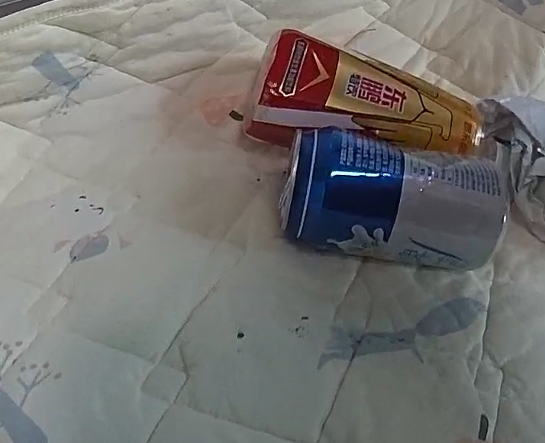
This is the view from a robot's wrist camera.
**what depth is point (247, 224) at
I need it in centimetres. No need to be exact. Tell me briefly.**
26 centimetres or so.

**Which is closest to the camera between point (449, 68) and point (72, 127)? Tell me briefly.**
point (72, 127)

**Looking at this photo, is point (244, 57) or point (279, 245) farther from where the picture was taken? Answer in a sentence.**
That's point (244, 57).

